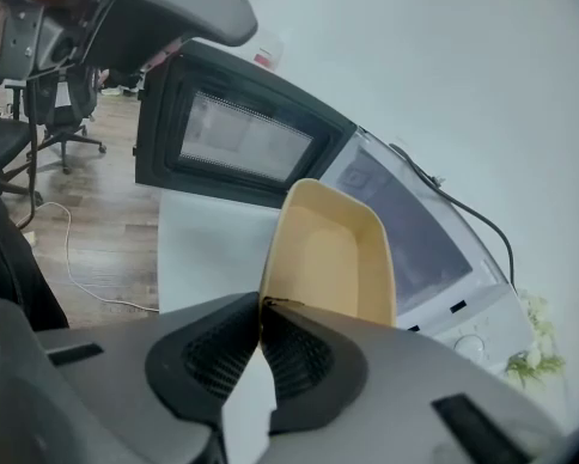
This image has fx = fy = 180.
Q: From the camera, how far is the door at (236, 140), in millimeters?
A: about 268 millimeters
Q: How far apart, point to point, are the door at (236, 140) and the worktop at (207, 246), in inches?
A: about 7.4 inches
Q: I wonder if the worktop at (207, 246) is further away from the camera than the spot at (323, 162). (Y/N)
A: N
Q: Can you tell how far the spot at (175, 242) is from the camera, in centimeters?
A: about 24.9 centimeters
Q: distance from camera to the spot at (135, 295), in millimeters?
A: about 716 millimeters
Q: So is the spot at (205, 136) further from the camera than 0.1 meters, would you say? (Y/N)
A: Y
